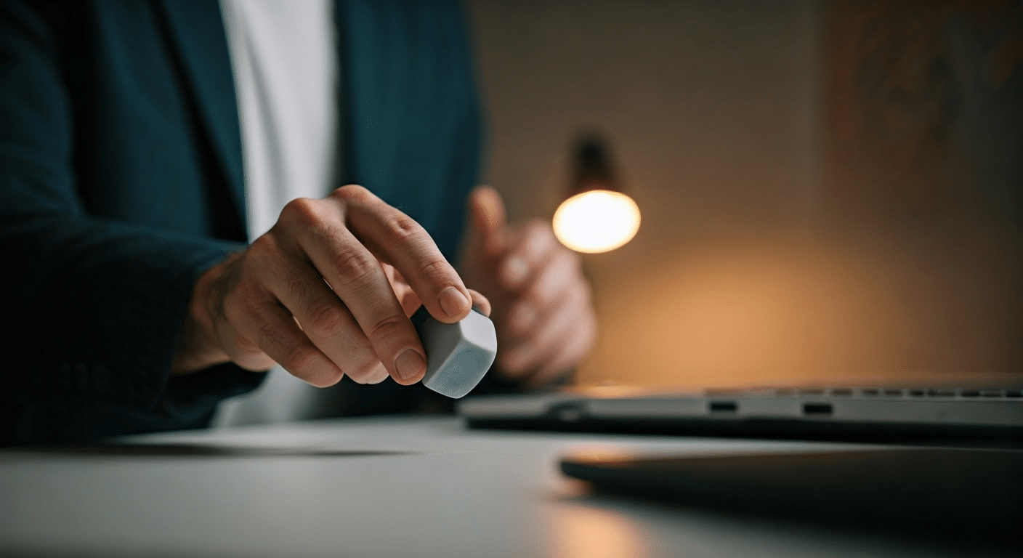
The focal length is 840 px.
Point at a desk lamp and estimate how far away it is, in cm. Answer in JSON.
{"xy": [596, 203], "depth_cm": 83.7}
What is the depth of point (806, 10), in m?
0.971
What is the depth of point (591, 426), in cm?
36.3
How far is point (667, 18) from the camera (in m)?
1.030
